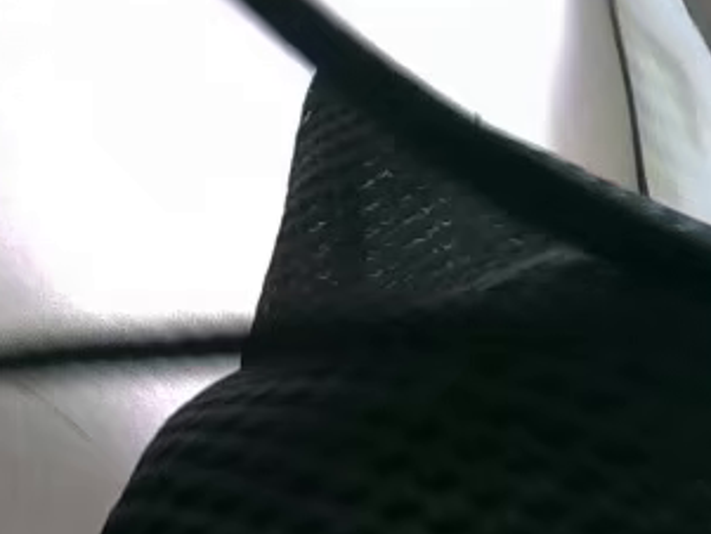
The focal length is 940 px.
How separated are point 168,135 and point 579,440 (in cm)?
12.9

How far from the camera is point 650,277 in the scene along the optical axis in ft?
0.247

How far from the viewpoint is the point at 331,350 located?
0.083 m

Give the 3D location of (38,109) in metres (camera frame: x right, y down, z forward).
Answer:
(-0.053, -0.027, 0.155)

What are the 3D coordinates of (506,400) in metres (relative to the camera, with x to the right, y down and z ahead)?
(0.011, 0.010, 0.072)

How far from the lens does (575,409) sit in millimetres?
70

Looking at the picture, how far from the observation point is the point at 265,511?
0.070 m

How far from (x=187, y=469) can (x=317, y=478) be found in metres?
0.013

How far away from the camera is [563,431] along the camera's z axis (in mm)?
69

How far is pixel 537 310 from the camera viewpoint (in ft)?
0.254

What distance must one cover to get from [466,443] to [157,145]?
4.81 inches

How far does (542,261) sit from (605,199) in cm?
1.0

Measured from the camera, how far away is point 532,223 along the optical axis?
8.8 cm

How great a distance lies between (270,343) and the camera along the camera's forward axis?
0.088m

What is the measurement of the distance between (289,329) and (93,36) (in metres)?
0.105

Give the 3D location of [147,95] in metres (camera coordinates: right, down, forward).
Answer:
(-0.040, -0.033, 0.178)

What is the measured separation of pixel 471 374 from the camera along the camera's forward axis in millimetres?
74
